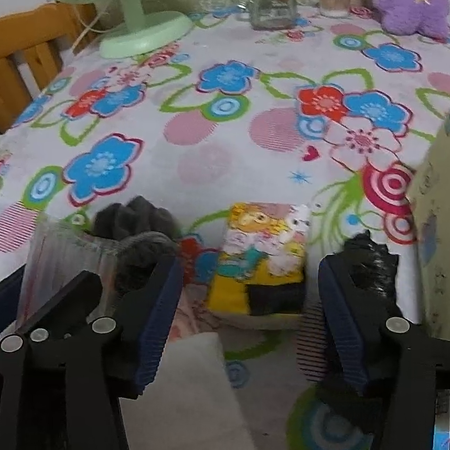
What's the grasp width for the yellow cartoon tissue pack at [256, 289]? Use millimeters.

48

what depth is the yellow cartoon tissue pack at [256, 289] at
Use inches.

6.4

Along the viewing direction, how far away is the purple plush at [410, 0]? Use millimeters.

397

